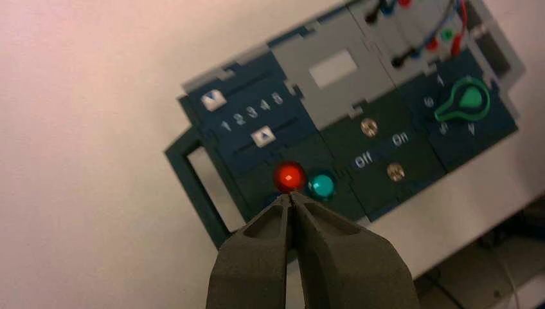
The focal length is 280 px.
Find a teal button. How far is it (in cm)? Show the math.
Pixel: (322, 185)
Endpoints: (312, 177), (331, 195)
Apparent size = √((331 − 312)² + (195 − 177)²) = 26 px
Real size ≈ 2.6 cm
Distance = focal length × real size ÷ apparent size = 280 × 2.6 ÷ 26 = 28.0 cm
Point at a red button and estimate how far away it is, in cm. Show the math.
Pixel: (289, 176)
Endpoints: (275, 180), (304, 172)
Apparent size = √((304 − 275)² + (180 − 172)²) = 30 px
Real size ≈ 3.0 cm
Distance = focal length × real size ÷ apparent size = 280 × 3.0 ÷ 30 = 28.0 cm
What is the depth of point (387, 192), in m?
0.289
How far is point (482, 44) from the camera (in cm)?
32.8
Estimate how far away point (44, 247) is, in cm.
34.6
